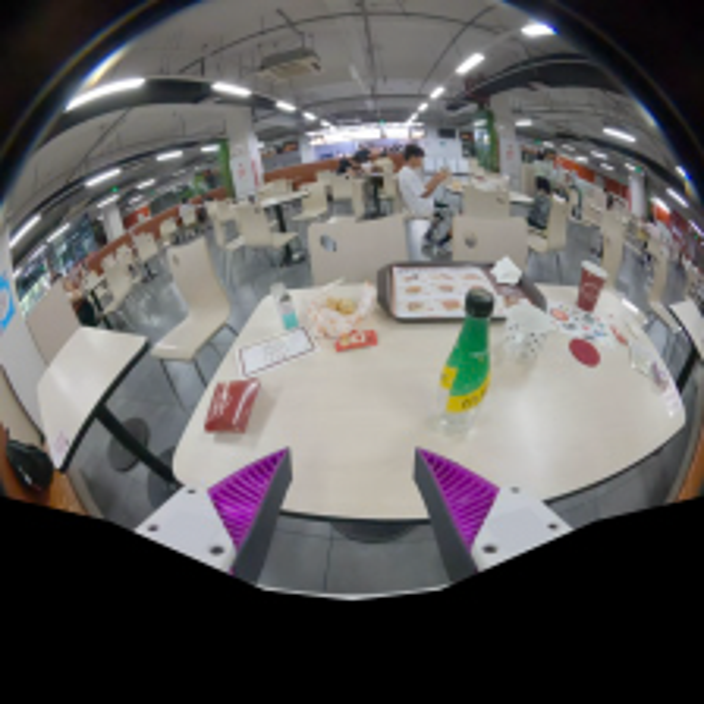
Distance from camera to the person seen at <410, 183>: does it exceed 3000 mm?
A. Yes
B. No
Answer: B
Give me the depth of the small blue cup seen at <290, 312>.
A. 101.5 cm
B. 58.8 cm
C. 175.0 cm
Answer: B
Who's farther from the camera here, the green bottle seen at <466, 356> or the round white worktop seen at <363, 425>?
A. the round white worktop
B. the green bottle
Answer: A
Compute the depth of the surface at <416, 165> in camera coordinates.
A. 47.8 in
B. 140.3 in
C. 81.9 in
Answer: C
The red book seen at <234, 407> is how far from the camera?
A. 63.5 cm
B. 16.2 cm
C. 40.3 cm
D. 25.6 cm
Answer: C
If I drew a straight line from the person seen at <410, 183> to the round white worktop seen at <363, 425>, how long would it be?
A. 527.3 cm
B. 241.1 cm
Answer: B
